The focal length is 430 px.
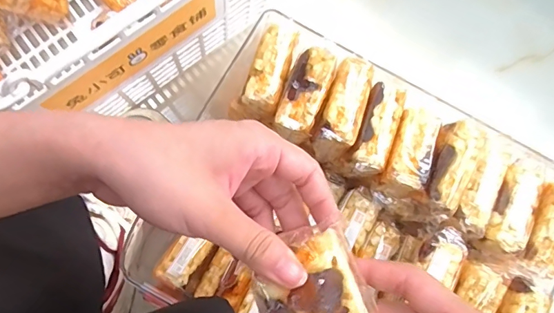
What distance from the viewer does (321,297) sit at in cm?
20.4

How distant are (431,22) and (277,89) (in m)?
0.303

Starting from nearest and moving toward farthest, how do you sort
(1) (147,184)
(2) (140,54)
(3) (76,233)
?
1. (1) (147,184)
2. (3) (76,233)
3. (2) (140,54)

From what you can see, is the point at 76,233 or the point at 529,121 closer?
the point at 76,233

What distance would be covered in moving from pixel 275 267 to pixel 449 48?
1.541 feet

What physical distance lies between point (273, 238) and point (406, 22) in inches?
17.97

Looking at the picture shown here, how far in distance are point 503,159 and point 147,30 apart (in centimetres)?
32.7

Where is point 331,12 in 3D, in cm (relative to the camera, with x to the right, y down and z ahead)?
(6.9, -18.4, 54.8)

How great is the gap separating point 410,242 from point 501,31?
0.340 metres

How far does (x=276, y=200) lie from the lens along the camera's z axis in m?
0.253

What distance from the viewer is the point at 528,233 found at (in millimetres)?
363

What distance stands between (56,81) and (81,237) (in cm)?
12.5

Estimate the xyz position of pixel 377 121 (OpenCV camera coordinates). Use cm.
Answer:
(8.9, -3.0, 37.9)

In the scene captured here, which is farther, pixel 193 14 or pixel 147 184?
pixel 193 14

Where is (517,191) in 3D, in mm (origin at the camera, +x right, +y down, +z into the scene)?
(208, 30, 376)

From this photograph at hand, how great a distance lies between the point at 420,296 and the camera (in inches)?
8.40

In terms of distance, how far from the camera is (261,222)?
0.841 ft

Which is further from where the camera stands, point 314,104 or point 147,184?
point 314,104

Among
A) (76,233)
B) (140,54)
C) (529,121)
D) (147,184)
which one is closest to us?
(147,184)

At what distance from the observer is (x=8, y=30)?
1.611ft

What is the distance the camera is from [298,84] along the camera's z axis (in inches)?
14.71

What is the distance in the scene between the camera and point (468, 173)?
14.48 inches

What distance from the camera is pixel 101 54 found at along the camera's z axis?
0.338 meters
